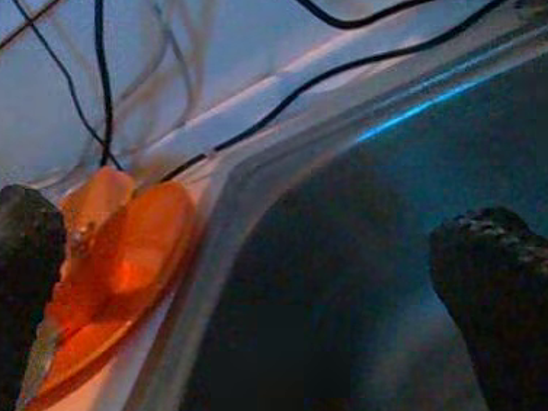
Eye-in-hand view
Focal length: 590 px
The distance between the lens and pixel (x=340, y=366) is 403 millimeters.
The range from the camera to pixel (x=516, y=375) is 85 millimeters.
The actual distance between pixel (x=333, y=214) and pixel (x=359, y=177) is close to 30 millimeters.
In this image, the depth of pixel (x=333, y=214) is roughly 408 millimeters.
